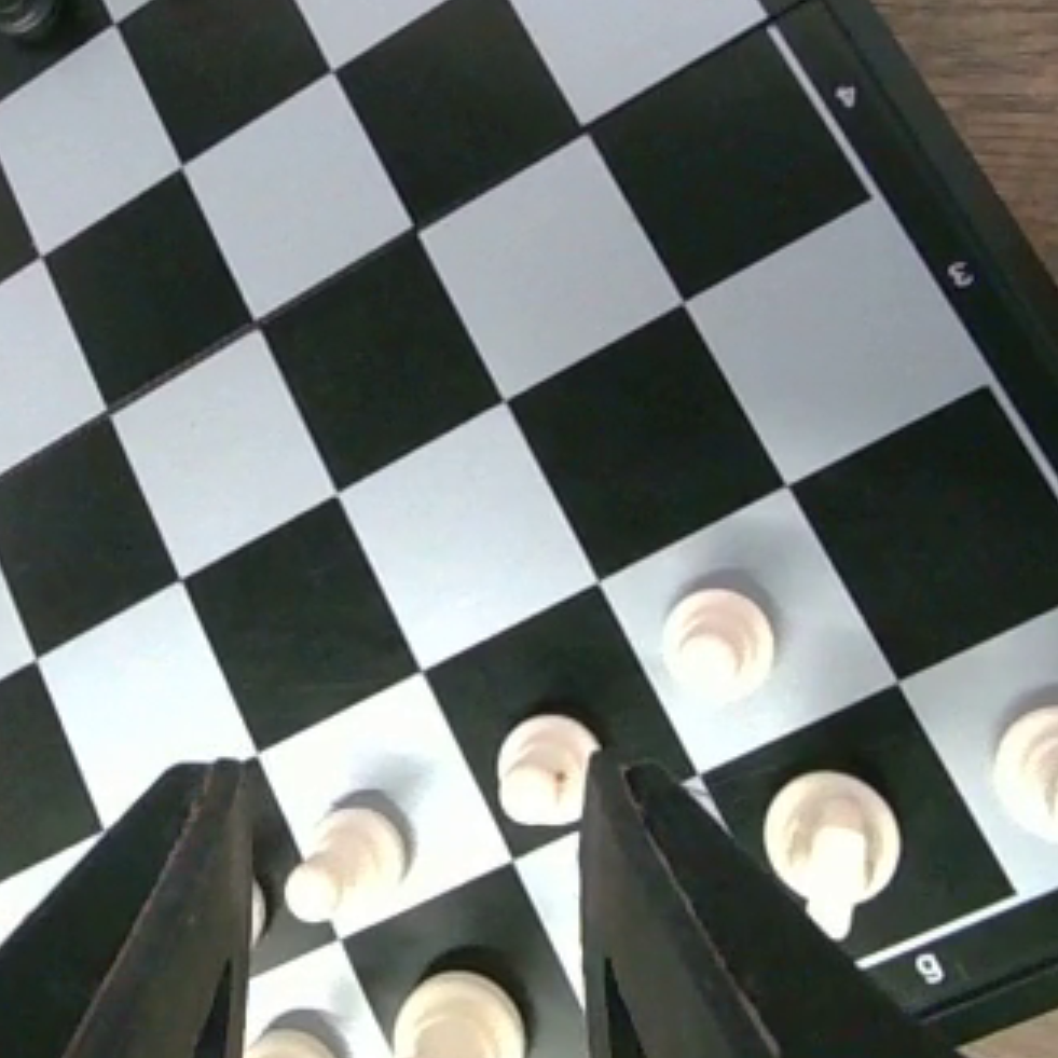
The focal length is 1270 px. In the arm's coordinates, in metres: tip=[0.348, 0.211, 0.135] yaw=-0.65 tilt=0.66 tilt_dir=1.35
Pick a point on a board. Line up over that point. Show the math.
Board: at (473, 260)
Going straight down, the gripper lands at: (614, 707)
Error right in the picture ≈ -0.020 m
Error up in the picture ≈ 0.070 m
Picture right, in the arm's axes = (cos(yaw), sin(yaw)) = (cos(-0.65), sin(-0.65)) = (0.796, -0.605)
Picture up, in the arm's axes = (-sin(yaw), cos(yaw)) = (0.605, 0.796)
Move = error right * picture right + error up * picture up = -0.020 * (0.796, -0.605) + 0.070 * (0.605, 0.796) = (0.026, 0.068) m
Target = tip + move = (0.348, 0.211) + (0.026, 0.068) = (0.374, 0.279) m
Length of the move = sqrt(0.026^2 + 0.068^2) = 0.073 m
Lined up to begin with (within 0.02 m)? 0.073 >= 0.02, so no
